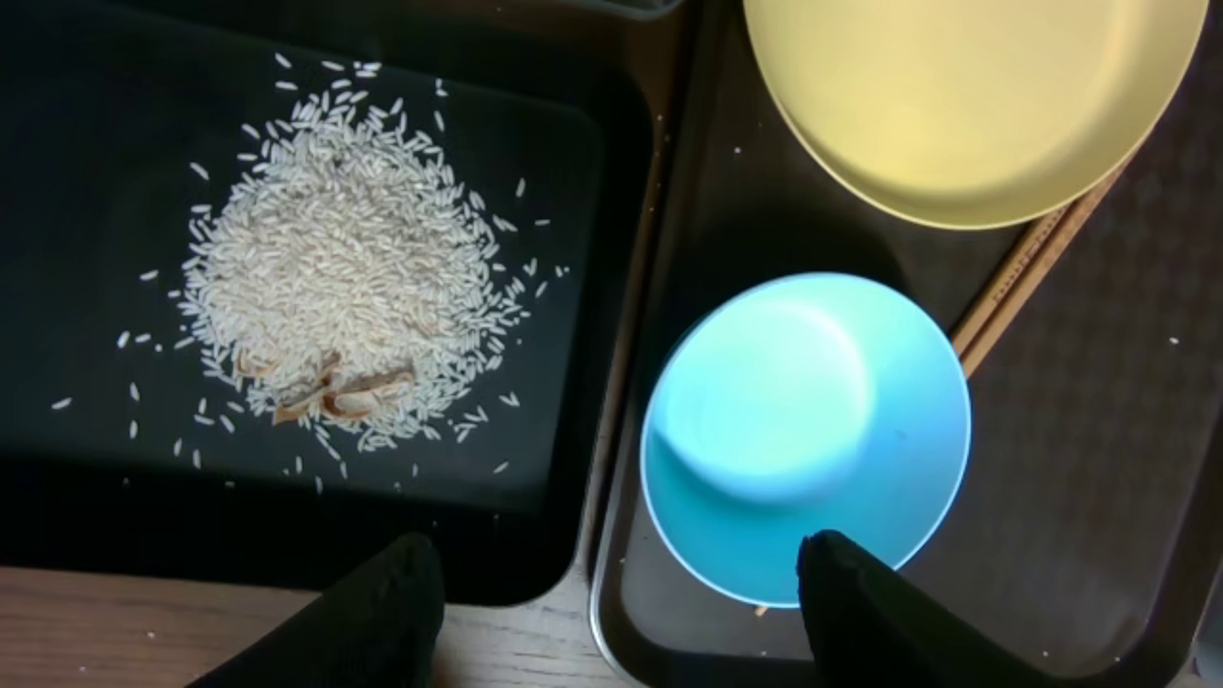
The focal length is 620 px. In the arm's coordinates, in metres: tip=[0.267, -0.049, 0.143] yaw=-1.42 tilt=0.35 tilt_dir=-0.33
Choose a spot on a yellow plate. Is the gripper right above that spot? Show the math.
Yellow plate: at (969, 106)
Going straight down, the gripper lands at: (549, 373)
Gap right in the picture ~ 0.169 m
Gap up in the picture ~ 0.107 m
Picture right, in the arm's axes = (cos(yaw), sin(yaw)) = (cos(-1.42), sin(-1.42)) = (0.150, -0.989)
Picture up, in the arm's axes = (-sin(yaw), cos(yaw)) = (0.989, 0.150)
Move = gap right * picture right + gap up * picture up = 0.169 * (0.150, -0.989) + 0.107 * (0.989, 0.150) = (0.131, -0.151) m
New position = tip + move = (0.267, -0.049) + (0.131, -0.151) = (0.398, -0.200) m
Distance to move = sqrt(0.131**2 + (-0.151)**2) = 0.200 m
Lined up (within 0.02 m)? 0.200 >= 0.02, so no
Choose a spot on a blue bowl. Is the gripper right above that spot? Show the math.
Blue bowl: at (805, 438)
Going straight down, the gripper lands at: (549, 373)
Gap right in the picture ~ 0.108 m
Gap up in the picture ~ -0.031 m
Picture right, in the arm's axes = (cos(yaw), sin(yaw)) = (cos(-1.42), sin(-1.42)) = (0.150, -0.989)
Picture up, in the arm's axes = (-sin(yaw), cos(yaw)) = (0.989, 0.150)
Move = gap right * picture right + gap up * picture up = 0.108 * (0.150, -0.989) + (-0.031) * (0.989, 0.150) = (-0.014, -0.111) m
New position = tip + move = (0.267, -0.049) + (-0.014, -0.111) = (0.253, -0.160) m
Distance to move = sqrt((-0.014)**2 + (-0.111)**2) = 0.112 m
Lined up (within 0.02 m)? 0.112 >= 0.02, so no
